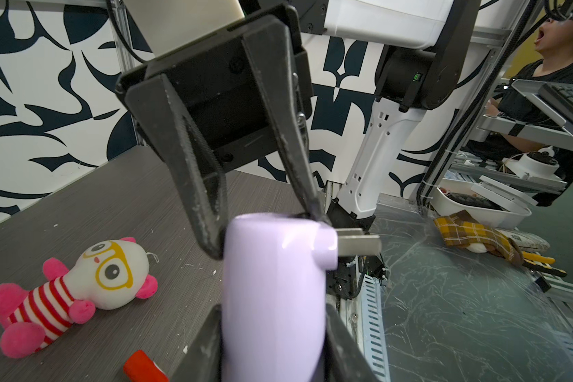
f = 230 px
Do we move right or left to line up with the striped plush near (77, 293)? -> left
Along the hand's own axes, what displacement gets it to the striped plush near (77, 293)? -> 29.2 cm left, then 20.2 cm down, then 18.1 cm forward
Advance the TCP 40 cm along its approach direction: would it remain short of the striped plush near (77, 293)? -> no
